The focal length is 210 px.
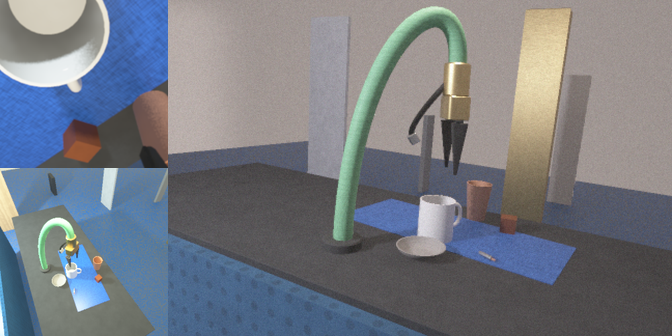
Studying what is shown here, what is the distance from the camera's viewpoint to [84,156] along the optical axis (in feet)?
1.094

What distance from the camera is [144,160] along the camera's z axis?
0.107 meters

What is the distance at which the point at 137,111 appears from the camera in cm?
31.5

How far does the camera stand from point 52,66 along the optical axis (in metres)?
0.191

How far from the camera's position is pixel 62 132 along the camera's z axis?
35.8 cm

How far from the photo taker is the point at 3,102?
30.4cm

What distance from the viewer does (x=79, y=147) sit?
0.319m

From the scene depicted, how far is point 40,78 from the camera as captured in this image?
17.5cm

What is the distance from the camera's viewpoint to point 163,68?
0.300 metres
